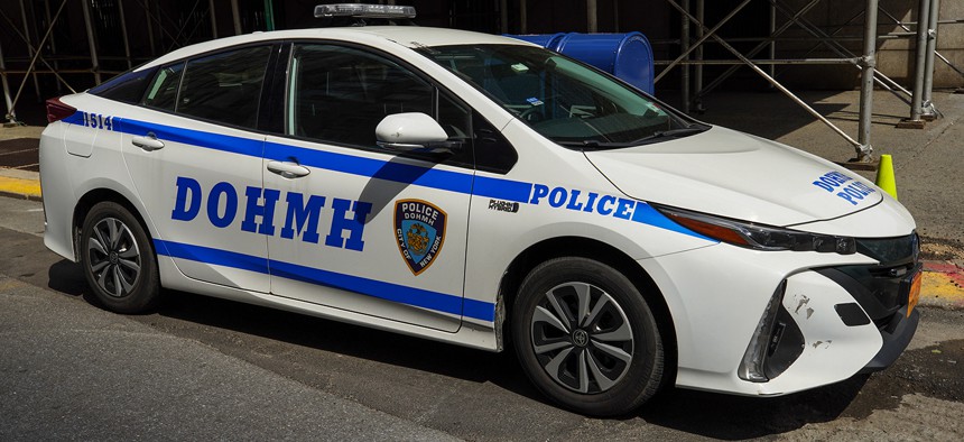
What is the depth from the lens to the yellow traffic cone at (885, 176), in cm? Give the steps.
Edge pixels: (888, 154), (893, 198)
Actual size across the line of sight ≈ 28.4 cm
Apparent size = √((893 − 888)² + (198 − 154)²) = 44 px
Focal length ≈ 980 px
Distance = focal length × actual size ÷ apparent size = 980 × 28.4 ÷ 44 = 632.5 cm
